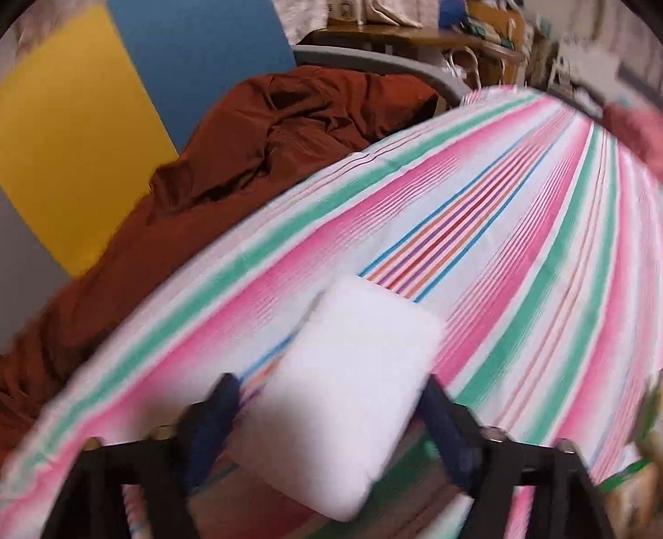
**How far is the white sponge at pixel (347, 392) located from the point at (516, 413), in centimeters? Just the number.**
8.9

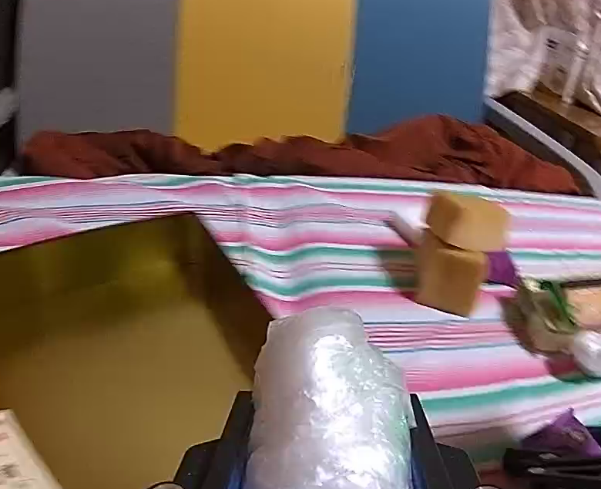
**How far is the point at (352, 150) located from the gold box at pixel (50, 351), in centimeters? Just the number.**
44.0

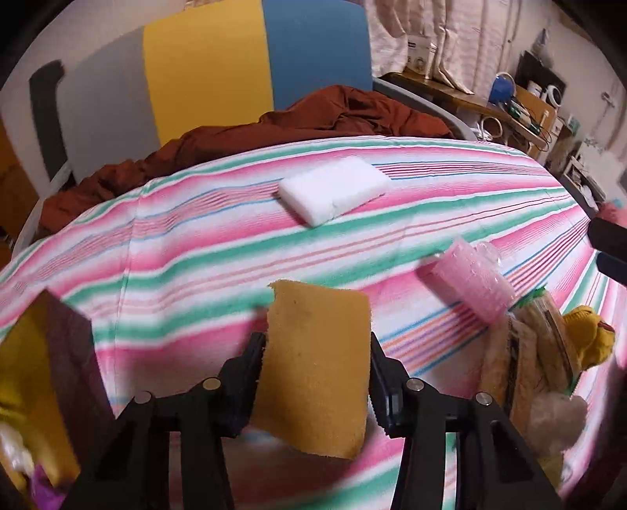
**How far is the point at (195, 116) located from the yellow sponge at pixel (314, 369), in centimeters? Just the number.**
78.2

